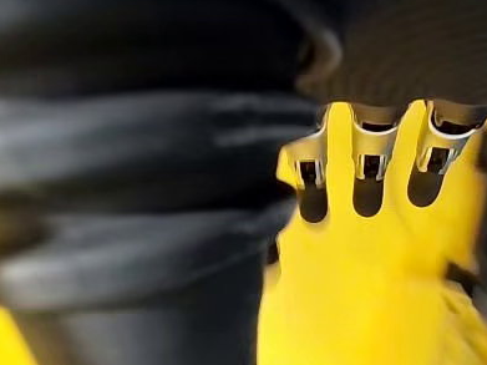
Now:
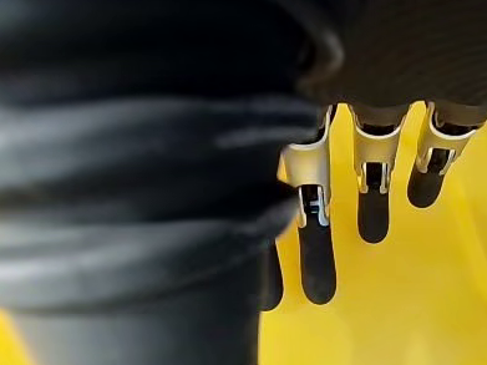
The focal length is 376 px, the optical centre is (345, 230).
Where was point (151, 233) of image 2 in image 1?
on the gripper
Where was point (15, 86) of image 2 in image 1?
on the gripper
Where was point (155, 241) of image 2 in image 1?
on the gripper
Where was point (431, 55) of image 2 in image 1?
on the gripper
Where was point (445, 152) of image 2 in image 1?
on the gripper
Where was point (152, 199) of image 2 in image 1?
on the gripper
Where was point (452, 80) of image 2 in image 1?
on the gripper
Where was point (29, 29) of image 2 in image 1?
on the gripper
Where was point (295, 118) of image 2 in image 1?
on the gripper
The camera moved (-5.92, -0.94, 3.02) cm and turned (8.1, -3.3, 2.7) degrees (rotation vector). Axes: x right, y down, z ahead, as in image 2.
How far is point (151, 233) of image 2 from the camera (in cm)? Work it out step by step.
Same point in image 1: it moves with the camera, so can't triangulate
Estimated depth ≈ 5.3 cm
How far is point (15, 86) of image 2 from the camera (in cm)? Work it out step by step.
Same point in image 1: it moves with the camera, so can't triangulate
Estimated depth ≈ 4.2 cm
